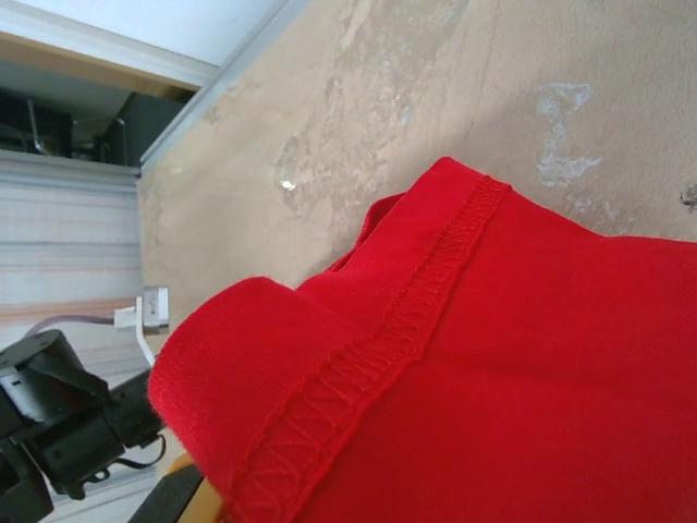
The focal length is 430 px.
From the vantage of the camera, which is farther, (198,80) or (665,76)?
(198,80)

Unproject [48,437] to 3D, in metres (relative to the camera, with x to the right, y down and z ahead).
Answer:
(-0.234, 0.141, 0.335)

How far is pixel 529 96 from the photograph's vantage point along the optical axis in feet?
0.818

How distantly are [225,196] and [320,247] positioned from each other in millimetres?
200

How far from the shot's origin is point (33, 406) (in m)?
0.321

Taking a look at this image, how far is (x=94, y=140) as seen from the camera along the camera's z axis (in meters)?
3.678

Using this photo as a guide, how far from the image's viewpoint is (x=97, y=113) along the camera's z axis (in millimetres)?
3333

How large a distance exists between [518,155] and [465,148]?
0.125 ft

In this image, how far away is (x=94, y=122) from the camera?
135.58 inches

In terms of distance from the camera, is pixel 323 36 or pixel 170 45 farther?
pixel 170 45

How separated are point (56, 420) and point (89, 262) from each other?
52.0 centimetres

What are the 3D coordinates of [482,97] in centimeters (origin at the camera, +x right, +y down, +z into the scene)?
(8.7, -10.2, 27.1)

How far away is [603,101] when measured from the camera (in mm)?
220

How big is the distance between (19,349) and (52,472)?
0.100m

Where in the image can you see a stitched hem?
(403,326)

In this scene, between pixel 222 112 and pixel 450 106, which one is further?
pixel 222 112

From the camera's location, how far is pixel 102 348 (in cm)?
76.4

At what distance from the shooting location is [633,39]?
211 mm
